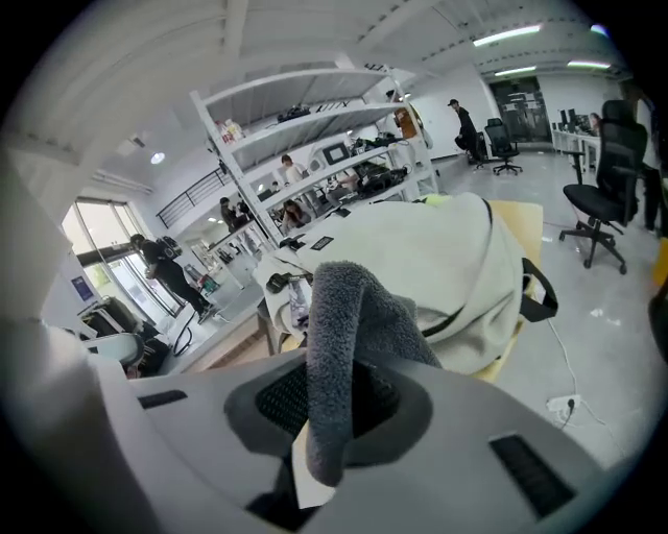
| the spot at pixel (228, 141) depth (from camera) | 70.0 cm |
| depth at the spot at pixel (263, 365) | 7.0 cm |
| farther object (the spot at pixel (208, 208) | the spot at pixel (212, 356)) | The spot at pixel (208, 208) |
| the spot at pixel (402, 158) vs the spot at pixel (280, 311) nearer | The spot at pixel (280, 311) |
| range to the spot at pixel (425, 225) | 21.0 cm |
| measured distance the spot at pixel (402, 158) to the spot at pixel (228, 141) | 214.0 cm |
